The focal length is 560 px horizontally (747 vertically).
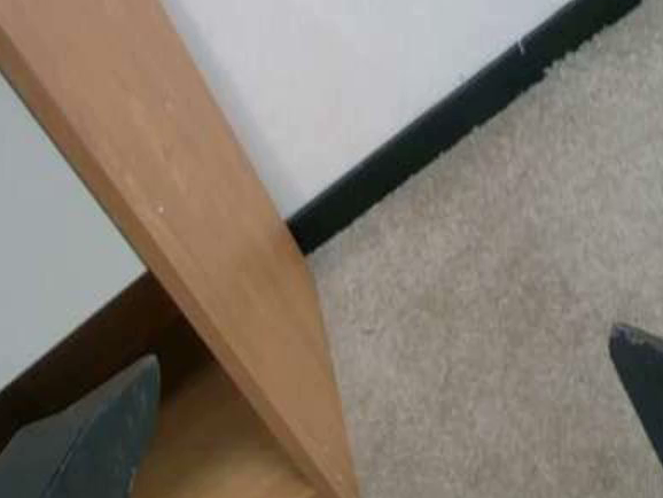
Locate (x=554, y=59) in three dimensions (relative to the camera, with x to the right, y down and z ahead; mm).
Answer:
(303, -193, 767)

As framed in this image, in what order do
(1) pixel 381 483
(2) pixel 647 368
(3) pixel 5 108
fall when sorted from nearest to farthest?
(2) pixel 647 368, (3) pixel 5 108, (1) pixel 381 483

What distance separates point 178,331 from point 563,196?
48.3cm

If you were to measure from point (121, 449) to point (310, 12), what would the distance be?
63.4cm

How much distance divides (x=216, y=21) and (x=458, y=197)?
334 mm

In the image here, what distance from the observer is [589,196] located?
61.2 centimetres

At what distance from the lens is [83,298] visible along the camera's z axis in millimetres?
372

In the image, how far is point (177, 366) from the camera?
2.210ft

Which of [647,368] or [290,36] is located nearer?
[647,368]

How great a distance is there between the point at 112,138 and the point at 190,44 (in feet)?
1.13

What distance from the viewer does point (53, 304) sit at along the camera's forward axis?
0.37 m

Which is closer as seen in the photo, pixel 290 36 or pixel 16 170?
pixel 16 170

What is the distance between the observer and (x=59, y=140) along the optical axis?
1.027ft

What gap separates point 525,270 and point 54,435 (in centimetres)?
56.5

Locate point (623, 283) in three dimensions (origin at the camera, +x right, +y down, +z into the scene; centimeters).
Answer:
(28.2, 2.6, 53.1)

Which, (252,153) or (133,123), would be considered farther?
(252,153)

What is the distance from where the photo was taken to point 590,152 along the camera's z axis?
0.65 m

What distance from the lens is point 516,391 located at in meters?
0.52

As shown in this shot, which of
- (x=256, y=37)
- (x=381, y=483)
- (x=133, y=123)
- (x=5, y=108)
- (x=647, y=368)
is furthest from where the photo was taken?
(x=256, y=37)

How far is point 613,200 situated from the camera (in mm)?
595

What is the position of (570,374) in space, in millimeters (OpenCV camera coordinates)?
(219, 87, 503)

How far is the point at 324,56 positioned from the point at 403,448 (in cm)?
38.0

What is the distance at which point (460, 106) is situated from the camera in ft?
2.53
